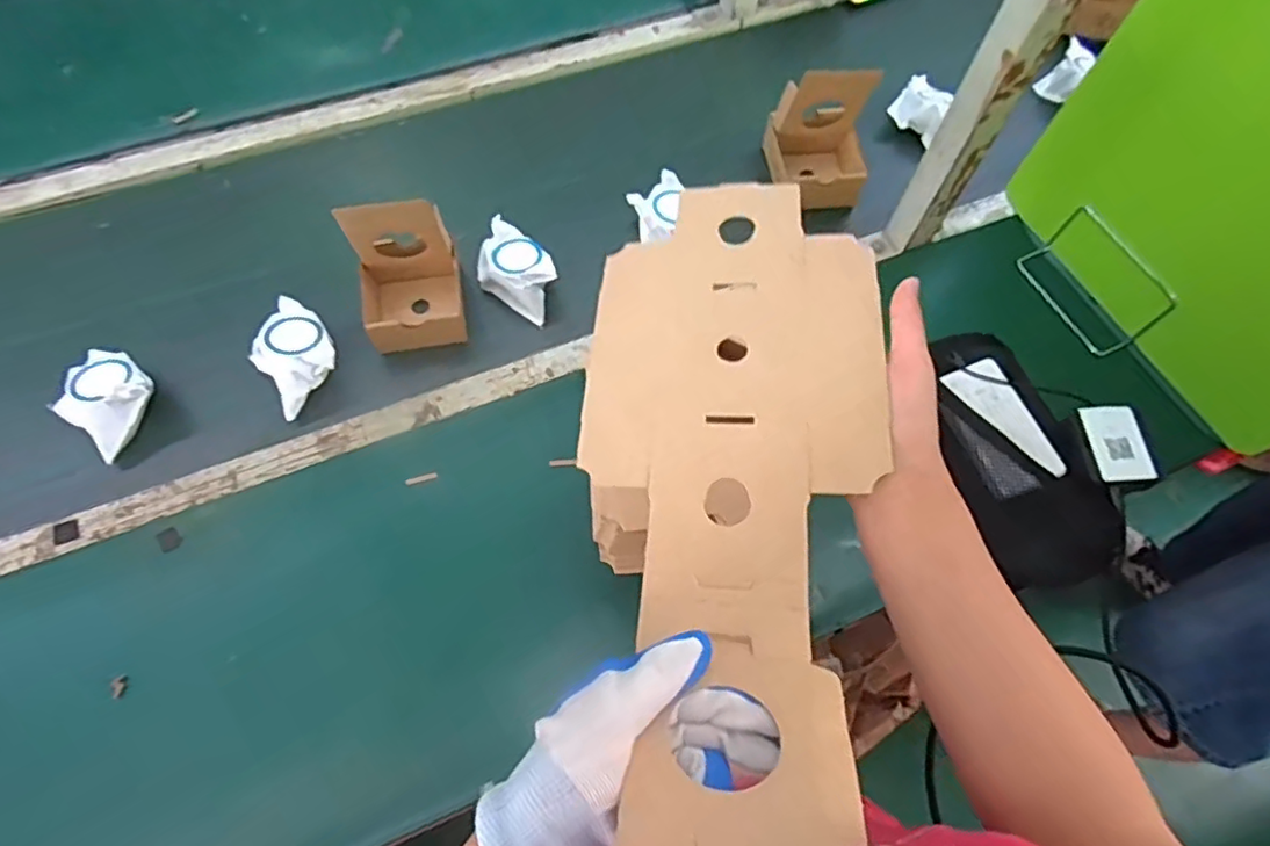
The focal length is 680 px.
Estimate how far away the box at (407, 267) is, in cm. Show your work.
Endpoints: (384, 203), (426, 349)
Actual size ≈ 15.8 cm
Size in the image = √((426 − 384)² + (349 − 203)²) = 152 px
Depth = focal length × actual size / size in the image = 680 × 15.8 / 152 = 70.7 cm
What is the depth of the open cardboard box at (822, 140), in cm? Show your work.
Endpoints: (822, 70), (822, 210)
Actual size ≈ 16.4 cm
Size in the image = 210 − 70 = 140 px
Depth = focal length × actual size / size in the image = 680 × 16.4 / 140 = 79.7 cm
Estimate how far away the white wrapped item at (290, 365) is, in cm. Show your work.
Endpoints: (281, 295), (289, 421)
Actual size ≈ 13.1 cm
Size in the image = √((289 − 281)² + (421 − 295)²) = 126 px
Depth = focal length × actual size / size in the image = 680 × 13.1 / 126 = 70.7 cm
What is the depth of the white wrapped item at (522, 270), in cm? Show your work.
Endpoints: (494, 216), (542, 326)
Actual size ≈ 13.5 cm
Size in the image = √((542 − 494)² + (326 − 216)²) = 120 px
Depth = focal length × actual size / size in the image = 680 × 13.5 / 120 = 76.5 cm
